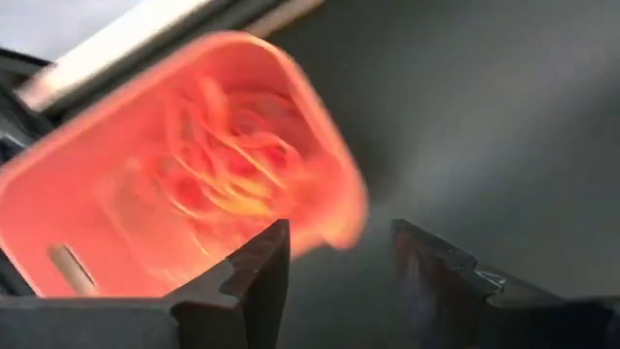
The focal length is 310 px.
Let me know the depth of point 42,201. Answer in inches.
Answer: 6.4in
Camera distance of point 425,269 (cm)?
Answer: 8.0cm
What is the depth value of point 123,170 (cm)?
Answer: 18.6cm
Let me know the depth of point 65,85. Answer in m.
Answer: 0.178m
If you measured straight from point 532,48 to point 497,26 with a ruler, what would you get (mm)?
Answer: 25mm
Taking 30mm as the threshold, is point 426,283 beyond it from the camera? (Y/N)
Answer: Y
